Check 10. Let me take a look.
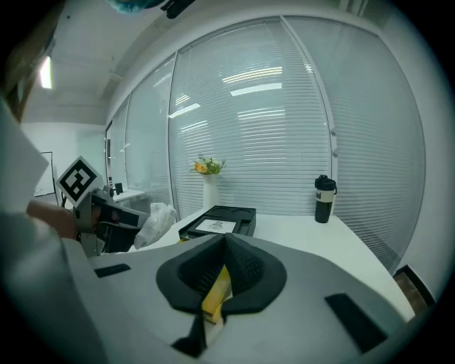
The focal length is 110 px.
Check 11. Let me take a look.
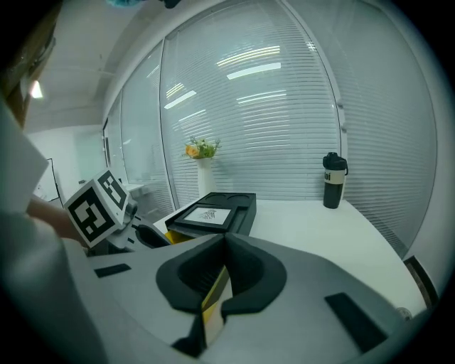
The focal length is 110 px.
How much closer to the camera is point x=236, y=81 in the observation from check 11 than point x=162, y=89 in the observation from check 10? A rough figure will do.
346 mm.

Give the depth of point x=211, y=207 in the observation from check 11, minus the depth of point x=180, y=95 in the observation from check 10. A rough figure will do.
-379 mm.

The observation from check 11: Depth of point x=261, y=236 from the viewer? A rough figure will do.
287 mm.

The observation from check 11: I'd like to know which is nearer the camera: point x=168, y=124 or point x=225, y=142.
Point x=225, y=142.

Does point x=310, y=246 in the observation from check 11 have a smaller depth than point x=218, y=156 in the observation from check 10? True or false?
True.

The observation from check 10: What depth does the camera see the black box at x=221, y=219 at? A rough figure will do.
367 mm.

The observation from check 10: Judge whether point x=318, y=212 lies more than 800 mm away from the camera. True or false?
False.

